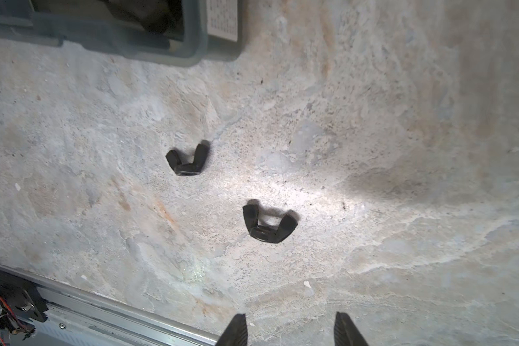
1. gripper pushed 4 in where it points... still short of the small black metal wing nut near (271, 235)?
No.
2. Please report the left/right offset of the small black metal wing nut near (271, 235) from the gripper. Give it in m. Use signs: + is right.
-0.017
